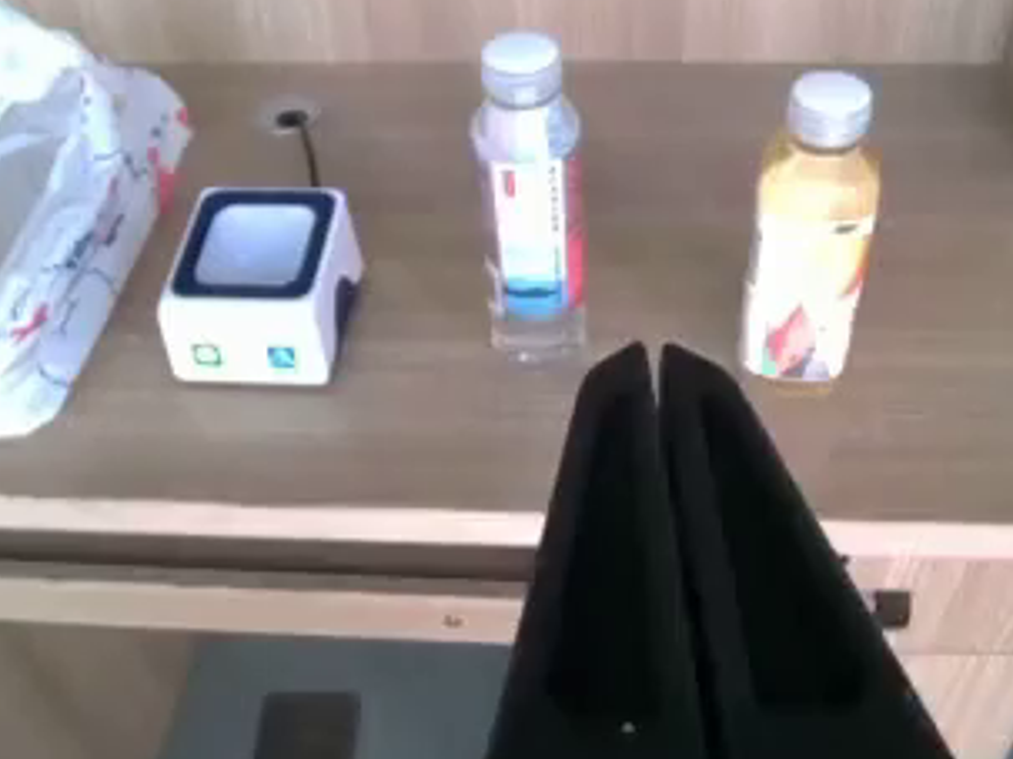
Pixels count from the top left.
Q1. To decrease the gap between the bottle at (529, 128) and the white cap at (834, 95) by moving only the bottle at (529, 128), do I sweep it left or right in the image?
A) left
B) right
A1. B)

Q2. Which of the bottle at (529, 128) or the white cap at (834, 95) does not have the other one to its right, from the camera's view?
A) the bottle
B) the white cap
A2. B)

